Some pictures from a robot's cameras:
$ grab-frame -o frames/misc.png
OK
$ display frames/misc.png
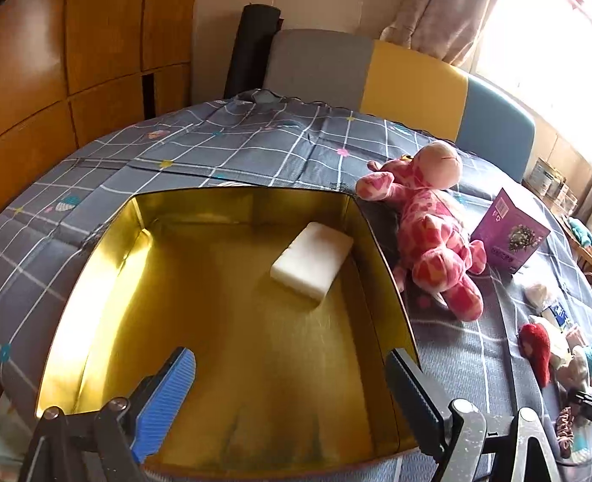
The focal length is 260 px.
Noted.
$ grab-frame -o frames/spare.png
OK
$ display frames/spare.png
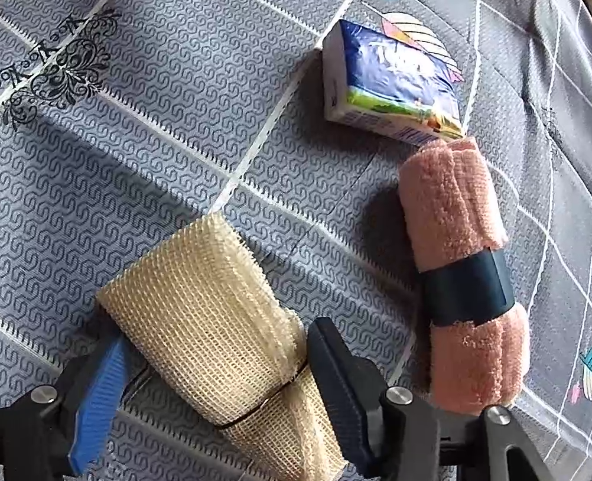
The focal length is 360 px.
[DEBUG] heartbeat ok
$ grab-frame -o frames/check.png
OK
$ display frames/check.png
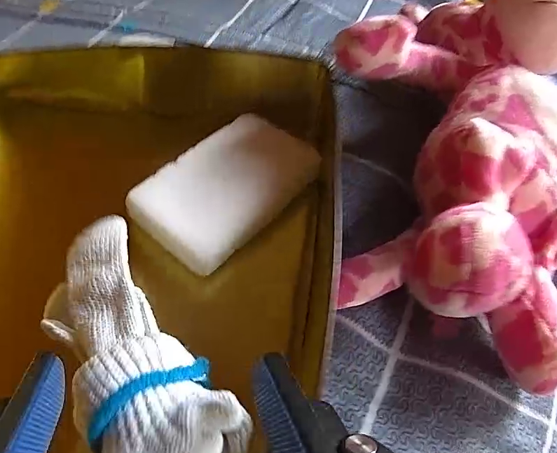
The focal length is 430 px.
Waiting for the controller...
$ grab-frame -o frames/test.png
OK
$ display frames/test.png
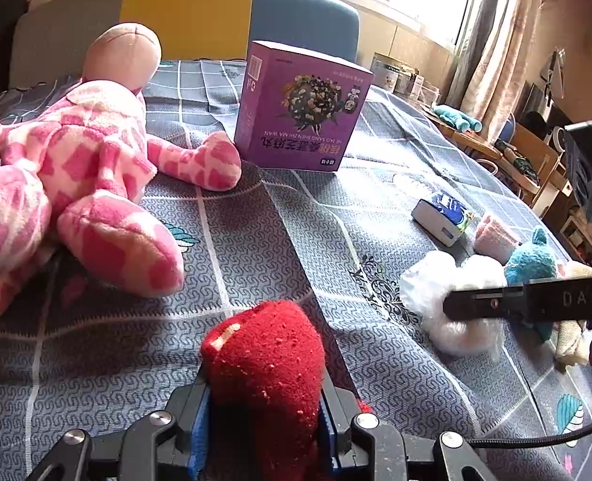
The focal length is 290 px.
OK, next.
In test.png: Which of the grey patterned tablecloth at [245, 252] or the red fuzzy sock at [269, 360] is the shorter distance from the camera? the red fuzzy sock
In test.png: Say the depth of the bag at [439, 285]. approximately 16.1 cm
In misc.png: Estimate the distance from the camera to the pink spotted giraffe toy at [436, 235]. approximately 23.2 cm
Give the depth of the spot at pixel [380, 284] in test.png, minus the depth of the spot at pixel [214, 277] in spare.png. 8.0 cm
